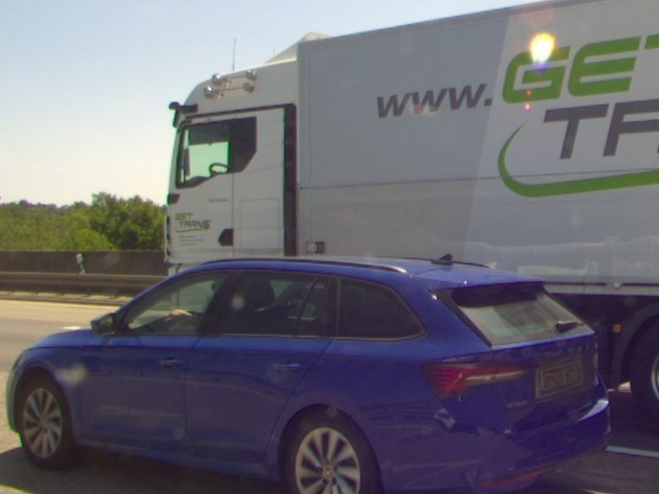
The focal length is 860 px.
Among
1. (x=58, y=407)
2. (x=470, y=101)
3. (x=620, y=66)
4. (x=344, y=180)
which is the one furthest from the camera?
(x=344, y=180)

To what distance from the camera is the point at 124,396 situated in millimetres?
5882

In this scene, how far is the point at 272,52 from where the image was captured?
29.9 feet

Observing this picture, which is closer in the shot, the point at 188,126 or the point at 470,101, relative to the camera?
the point at 470,101

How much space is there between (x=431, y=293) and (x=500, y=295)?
38 centimetres

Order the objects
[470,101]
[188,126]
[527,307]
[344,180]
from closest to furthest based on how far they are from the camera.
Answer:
1. [527,307]
2. [470,101]
3. [344,180]
4. [188,126]

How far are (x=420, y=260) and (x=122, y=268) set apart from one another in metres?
23.3

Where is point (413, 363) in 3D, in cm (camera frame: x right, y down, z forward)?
(44, 57, 440)

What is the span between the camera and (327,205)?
9.05 m

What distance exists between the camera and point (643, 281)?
21.9ft

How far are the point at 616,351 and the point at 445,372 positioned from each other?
1163 mm

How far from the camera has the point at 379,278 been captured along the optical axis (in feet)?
15.7

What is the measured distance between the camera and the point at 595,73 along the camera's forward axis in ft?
23.1

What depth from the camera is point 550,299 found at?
4820 mm

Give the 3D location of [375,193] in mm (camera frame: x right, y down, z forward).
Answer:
(471, -509, 8573)

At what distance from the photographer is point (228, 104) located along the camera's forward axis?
10214 mm

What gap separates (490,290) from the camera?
457 cm

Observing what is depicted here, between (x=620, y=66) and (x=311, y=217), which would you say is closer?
(x=620, y=66)

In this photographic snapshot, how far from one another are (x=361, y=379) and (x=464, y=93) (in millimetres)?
4049

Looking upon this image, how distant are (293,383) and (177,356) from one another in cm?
99

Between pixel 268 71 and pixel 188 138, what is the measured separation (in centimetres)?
136

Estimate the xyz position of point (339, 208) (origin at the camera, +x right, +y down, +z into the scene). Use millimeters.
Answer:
(121, -379, 8964)

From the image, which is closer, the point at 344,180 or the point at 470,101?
the point at 470,101
